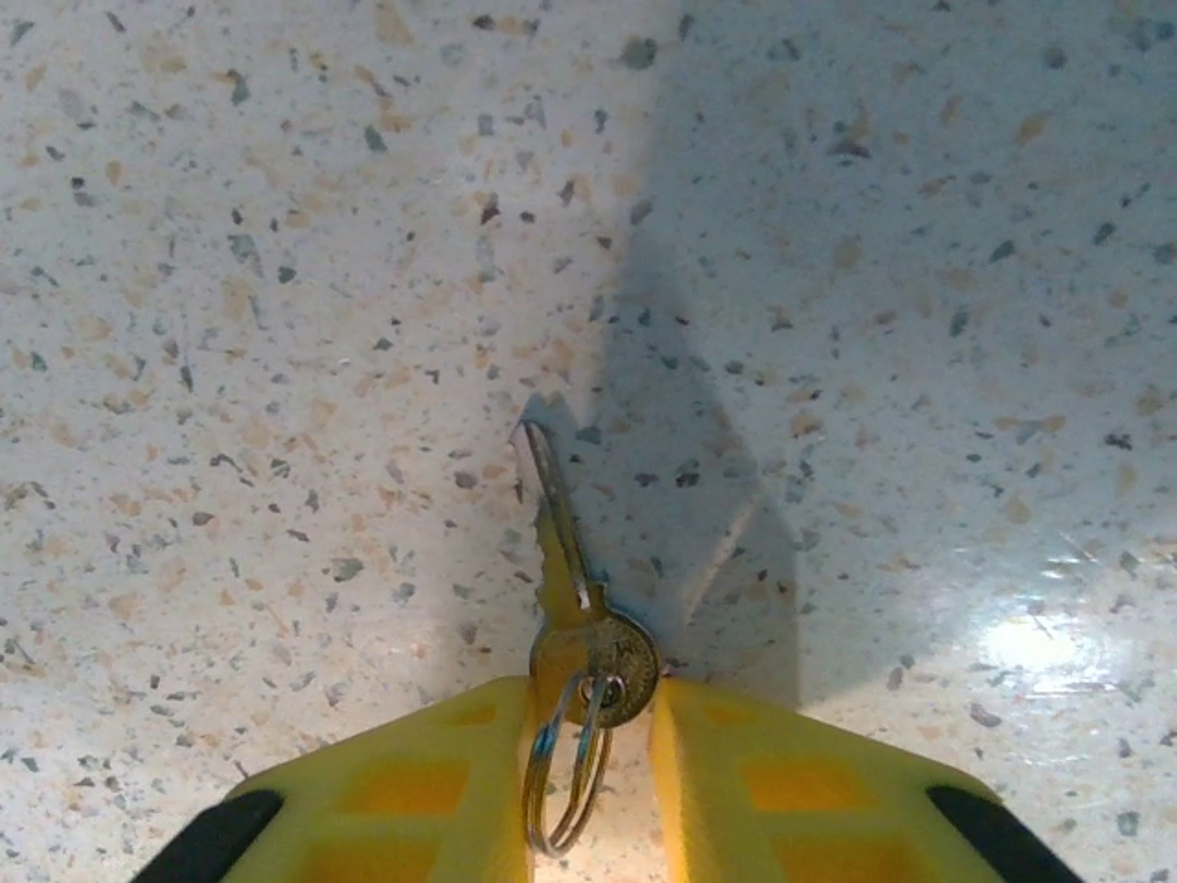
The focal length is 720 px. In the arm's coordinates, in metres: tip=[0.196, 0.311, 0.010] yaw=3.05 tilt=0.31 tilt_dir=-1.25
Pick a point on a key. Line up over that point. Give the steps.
Key: at (558, 543)
Where the gripper would land: (601, 716)
Gap right in the image ≈ -0.005 m
Gap up in the image ≈ 0.024 m
Image right, in the arm's axes = (cos(yaw), sin(yaw)) = (cos(3.05), sin(3.05)) = (-0.996, 0.091)
Image up, in the arm's axes = (-sin(yaw), cos(yaw)) = (-0.091, -0.996)
Move = gap right × image right + gap up × image up = -0.005 × (-0.996, 0.091) + 0.024 × (-0.091, -0.996) = (0.003, -0.024) m
New position = tip + move = (0.196, 0.311) + (0.003, -0.024) = (0.199, 0.287) m
Length of the move = √(0.003² + (-0.024)²) = 0.024 m
Lined up before the move (within 0.02 m)? 0.024 ≥ 0.02, so no
